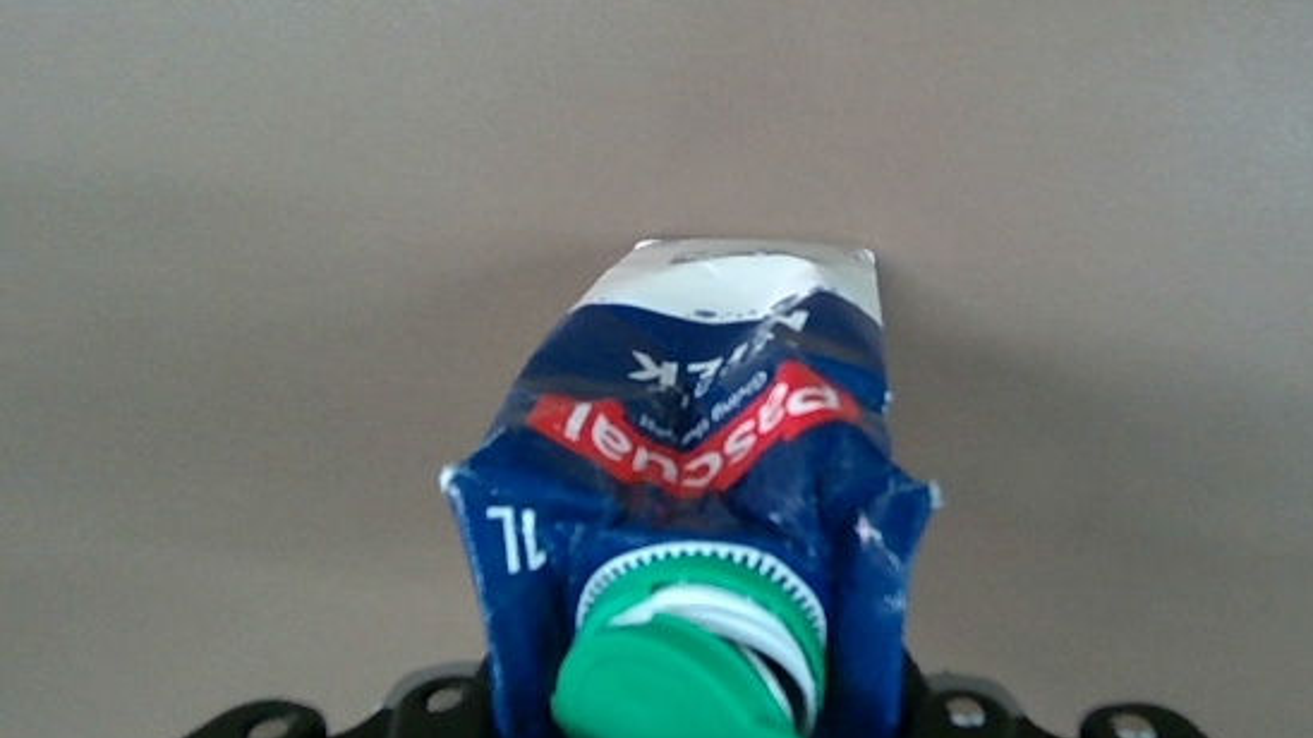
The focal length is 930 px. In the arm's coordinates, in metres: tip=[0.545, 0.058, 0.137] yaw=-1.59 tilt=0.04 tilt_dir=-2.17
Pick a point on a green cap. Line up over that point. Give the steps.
Green cap: at (684, 724)
Where the gripper would land: (721, 419)
Error right in the picture ≈ -0.001 m
Error up in the picture ≈ 0.027 m (as if seen from straight overhead; perspective puts the point's pixel below the landing spot)
Picture right, in the arm's axes = (cos(yaw), sin(yaw)) = (cos(-1.59), sin(-1.59)) = (-0.019, -1.000)
Picture up, in the arm's axes = (-sin(yaw), cos(yaw)) = (1.000, -0.019)
Move = error right · picture right + error up · picture up = -0.001 · (-0.019, -1.000) + 0.027 · (1.000, -0.019) = (0.027, 0.000) m
Goal = tip + move = (0.545, 0.058) + (0.027, 0.000) = (0.572, 0.058) m
Length of the move = √(0.027² + 0.000²) = 0.027 m
Already lined up (within 0.02 m)? 0.027 ≥ 0.02, so no
